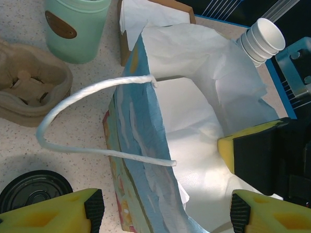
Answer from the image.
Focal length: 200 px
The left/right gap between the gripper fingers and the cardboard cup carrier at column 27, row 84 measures 0.22 m to the left.
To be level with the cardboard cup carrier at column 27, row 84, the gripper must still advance 0.24 m.
